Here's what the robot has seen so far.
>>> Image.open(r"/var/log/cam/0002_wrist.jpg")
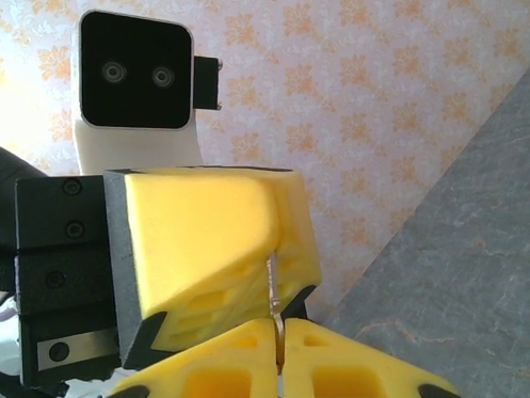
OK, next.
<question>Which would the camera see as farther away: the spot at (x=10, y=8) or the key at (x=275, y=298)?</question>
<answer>The spot at (x=10, y=8).</answer>
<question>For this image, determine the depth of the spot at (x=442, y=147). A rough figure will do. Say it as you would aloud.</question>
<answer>Seven hundred thirty-six millimetres.</answer>
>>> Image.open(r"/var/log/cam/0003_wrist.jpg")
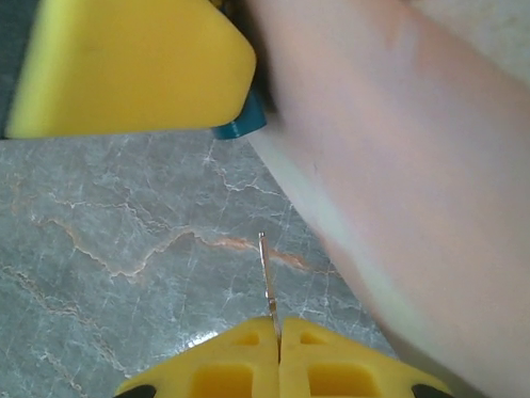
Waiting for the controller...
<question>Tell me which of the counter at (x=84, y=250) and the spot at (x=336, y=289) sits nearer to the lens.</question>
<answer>The spot at (x=336, y=289).</answer>
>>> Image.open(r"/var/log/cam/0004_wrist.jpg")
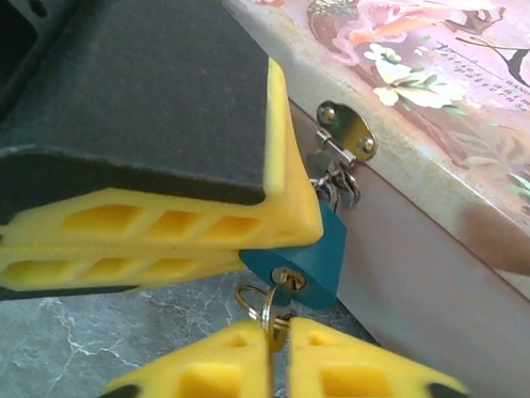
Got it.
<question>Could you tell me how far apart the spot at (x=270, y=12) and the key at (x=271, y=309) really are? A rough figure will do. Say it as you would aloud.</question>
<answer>One hundred five millimetres.</answer>
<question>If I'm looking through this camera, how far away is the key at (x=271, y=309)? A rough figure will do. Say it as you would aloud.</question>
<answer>Ninety-three millimetres.</answer>
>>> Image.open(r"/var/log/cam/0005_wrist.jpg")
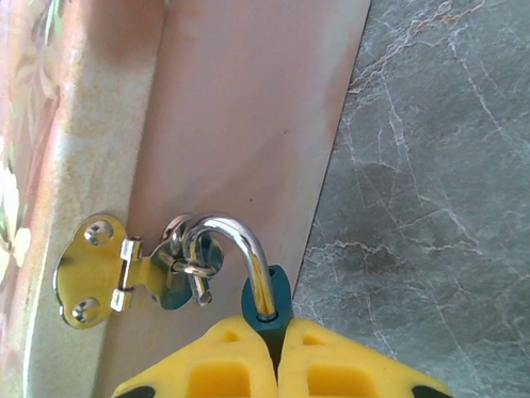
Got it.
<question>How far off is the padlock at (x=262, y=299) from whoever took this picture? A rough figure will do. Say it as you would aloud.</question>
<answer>Eighty-seven millimetres.</answer>
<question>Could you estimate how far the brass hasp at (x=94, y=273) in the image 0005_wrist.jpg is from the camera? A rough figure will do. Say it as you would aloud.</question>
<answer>Eighty-four millimetres.</answer>
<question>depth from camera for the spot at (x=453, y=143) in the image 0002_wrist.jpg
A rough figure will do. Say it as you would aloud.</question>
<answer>Seven hundred thirty-six millimetres.</answer>
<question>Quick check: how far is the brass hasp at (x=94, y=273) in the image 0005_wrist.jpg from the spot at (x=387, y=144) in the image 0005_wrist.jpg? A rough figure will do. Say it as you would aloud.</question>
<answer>Eighty-seven millimetres.</answer>
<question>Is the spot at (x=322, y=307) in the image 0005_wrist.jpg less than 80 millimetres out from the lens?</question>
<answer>Nope.</answer>
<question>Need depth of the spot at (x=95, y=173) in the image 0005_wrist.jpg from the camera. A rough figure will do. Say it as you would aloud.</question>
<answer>Seventy-eight millimetres.</answer>
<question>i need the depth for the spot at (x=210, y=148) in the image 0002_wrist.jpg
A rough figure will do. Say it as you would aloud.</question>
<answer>Six hundred eighty-eight millimetres.</answer>
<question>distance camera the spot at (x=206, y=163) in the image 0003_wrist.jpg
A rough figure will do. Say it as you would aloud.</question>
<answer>Two hundred forty-one millimetres.</answer>
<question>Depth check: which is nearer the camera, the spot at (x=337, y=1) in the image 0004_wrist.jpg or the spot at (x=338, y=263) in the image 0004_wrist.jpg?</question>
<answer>The spot at (x=338, y=263) in the image 0004_wrist.jpg.</answer>
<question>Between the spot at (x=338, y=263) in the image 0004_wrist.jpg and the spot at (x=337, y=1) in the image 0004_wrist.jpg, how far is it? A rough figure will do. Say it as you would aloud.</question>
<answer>One hundred nine millimetres.</answer>
